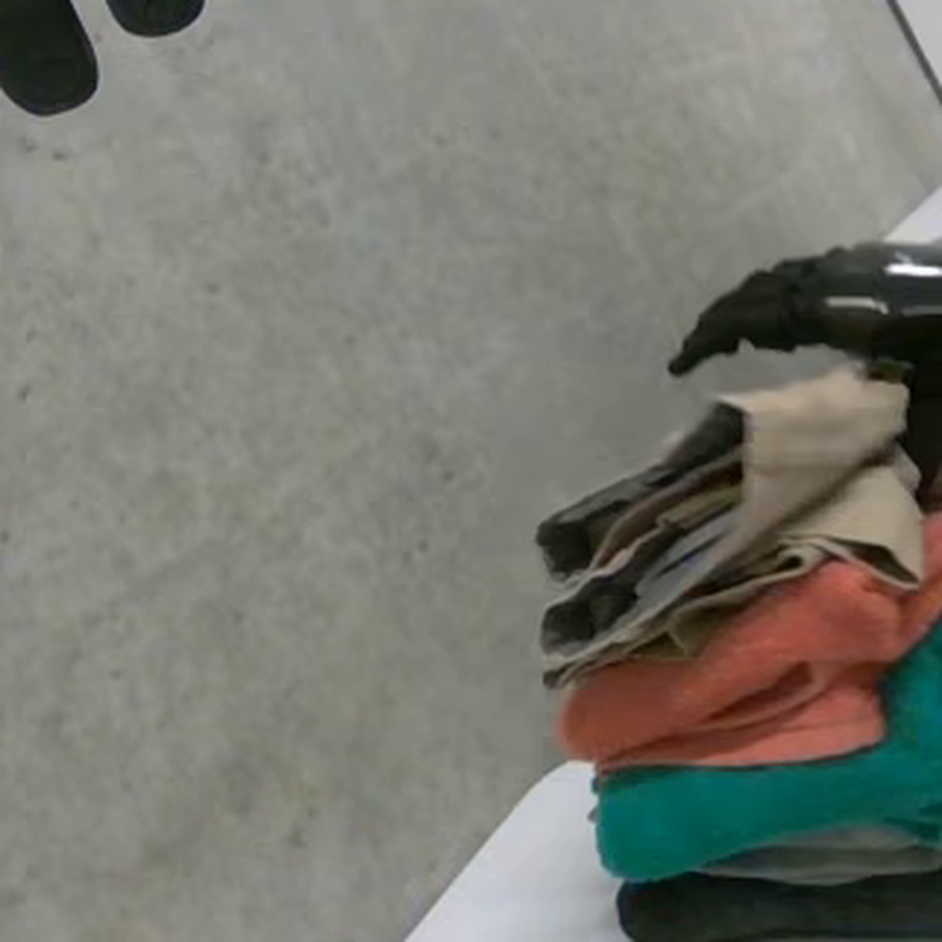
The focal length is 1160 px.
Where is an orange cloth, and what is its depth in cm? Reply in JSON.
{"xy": [785, 685], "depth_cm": 50.9}
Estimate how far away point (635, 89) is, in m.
1.50
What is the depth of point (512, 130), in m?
1.25
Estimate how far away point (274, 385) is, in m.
0.88
